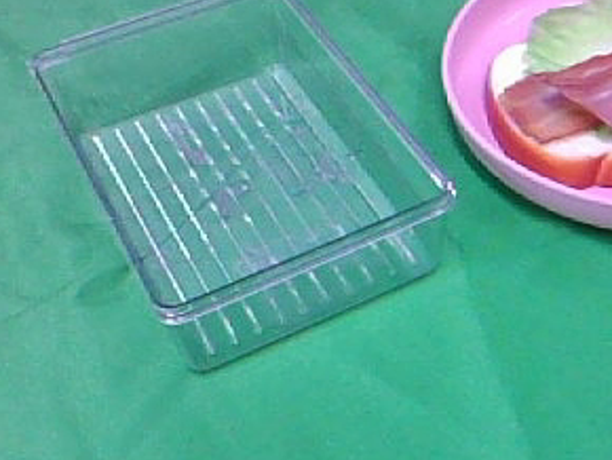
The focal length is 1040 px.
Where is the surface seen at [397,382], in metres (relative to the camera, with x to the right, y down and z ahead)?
(0.038, 0.063, 0.427)

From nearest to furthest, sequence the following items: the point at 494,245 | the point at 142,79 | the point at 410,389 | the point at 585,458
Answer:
the point at 585,458 < the point at 410,389 < the point at 494,245 < the point at 142,79

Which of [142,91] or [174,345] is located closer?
[174,345]

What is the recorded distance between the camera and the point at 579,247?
0.47 metres

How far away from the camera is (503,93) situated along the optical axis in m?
0.50

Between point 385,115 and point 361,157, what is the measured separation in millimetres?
49

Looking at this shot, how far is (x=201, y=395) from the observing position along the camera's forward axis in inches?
17.09

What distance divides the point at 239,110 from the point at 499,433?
0.23 meters

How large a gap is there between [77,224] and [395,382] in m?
0.18

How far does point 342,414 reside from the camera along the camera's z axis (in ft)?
1.38

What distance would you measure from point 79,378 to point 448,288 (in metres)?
0.16

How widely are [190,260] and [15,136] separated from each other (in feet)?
0.45

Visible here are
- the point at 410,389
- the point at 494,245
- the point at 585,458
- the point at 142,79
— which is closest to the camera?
the point at 585,458

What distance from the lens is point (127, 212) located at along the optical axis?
1.682ft

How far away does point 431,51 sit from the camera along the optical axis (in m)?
0.58

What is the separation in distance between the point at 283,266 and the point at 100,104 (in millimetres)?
184

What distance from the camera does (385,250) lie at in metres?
0.44

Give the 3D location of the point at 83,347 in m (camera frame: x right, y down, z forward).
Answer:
(-0.095, 0.051, 0.459)

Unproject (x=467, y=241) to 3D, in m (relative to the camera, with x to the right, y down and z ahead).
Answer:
(0.075, 0.005, 0.477)

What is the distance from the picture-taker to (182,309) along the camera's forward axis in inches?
15.91

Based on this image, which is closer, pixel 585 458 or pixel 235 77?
pixel 585 458

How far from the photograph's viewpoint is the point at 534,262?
1.522 ft

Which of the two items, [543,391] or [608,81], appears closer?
[543,391]
